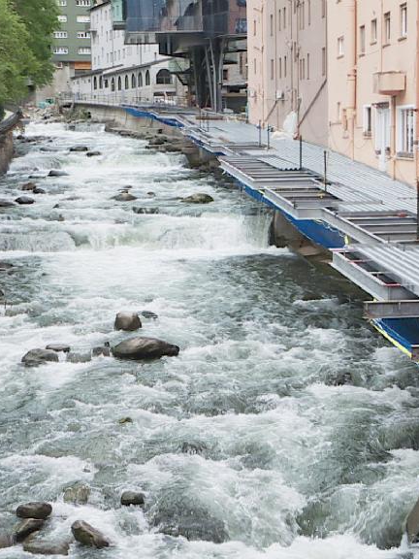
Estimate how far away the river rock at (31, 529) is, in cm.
1110.2
